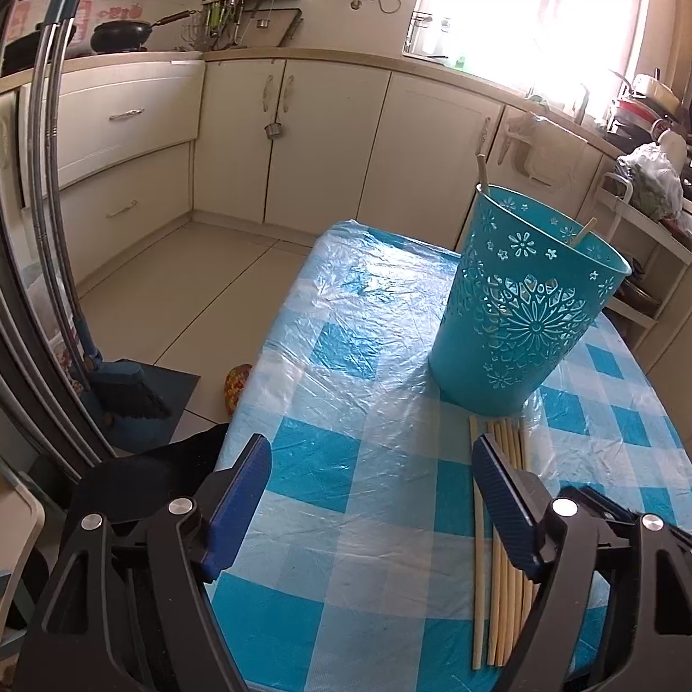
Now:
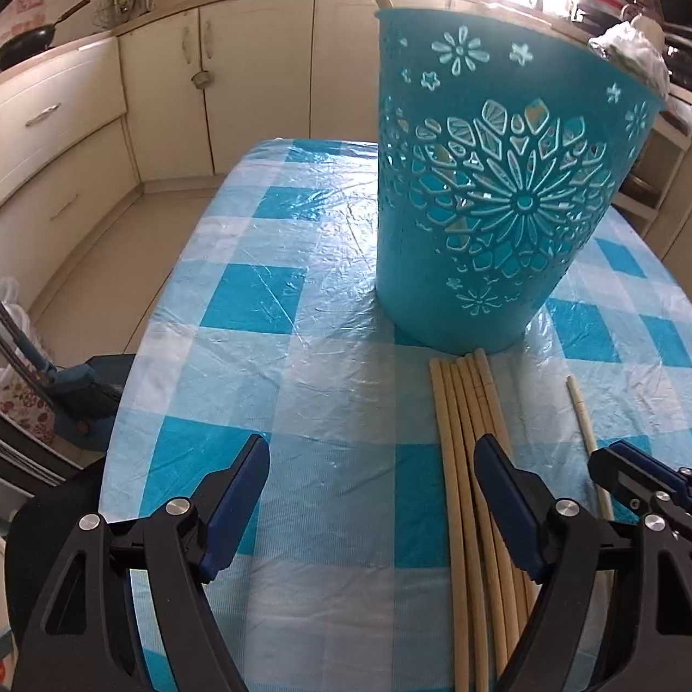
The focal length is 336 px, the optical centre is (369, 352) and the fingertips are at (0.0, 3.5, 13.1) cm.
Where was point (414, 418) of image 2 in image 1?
[450, 446]
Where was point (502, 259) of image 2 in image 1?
[518, 356]
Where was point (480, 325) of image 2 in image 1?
[497, 395]
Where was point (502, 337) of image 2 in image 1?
[508, 405]
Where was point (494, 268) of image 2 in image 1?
[513, 361]
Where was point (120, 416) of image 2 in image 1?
[243, 410]
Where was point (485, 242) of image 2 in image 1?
[511, 345]
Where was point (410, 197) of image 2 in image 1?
[474, 313]
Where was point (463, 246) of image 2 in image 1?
[498, 346]
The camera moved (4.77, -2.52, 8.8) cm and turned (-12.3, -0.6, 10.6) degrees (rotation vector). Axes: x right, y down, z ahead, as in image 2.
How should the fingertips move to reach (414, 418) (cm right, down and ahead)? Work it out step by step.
In image 1: (450, 446)
Lens distortion: too large to triangulate
Depth ≈ 15.5 cm
Right of the camera = (x − centre x) × depth ÷ focal length = (414 − 369) × 15.5 ÷ 336 = 2.1 cm
Down from the camera = (y − centre y) × depth ÷ focal length = (418 − 352) × 15.5 ÷ 336 = 3.0 cm
From the fingertips = (right, down, depth) − fingertips = (2.1, 3.0, 15.5) − (0.0, 3.5, 13.1) = (2.1, -0.5, 2.4) cm
Between the fingers? no
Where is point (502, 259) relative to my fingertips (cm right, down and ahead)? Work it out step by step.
In image 1: (518, 356)
Lens distortion: too large to triangulate
Depth ≈ 12.1 cm
Right of the camera ≈ 5.2 cm
Down from the camera ≈ -3.6 cm
From the fingertips = (right, down, depth) − fingertips = (5.2, -3.6, 12.1) − (0.0, 3.5, 13.1) = (5.2, -7.1, -1.0) cm
Between the fingers? no
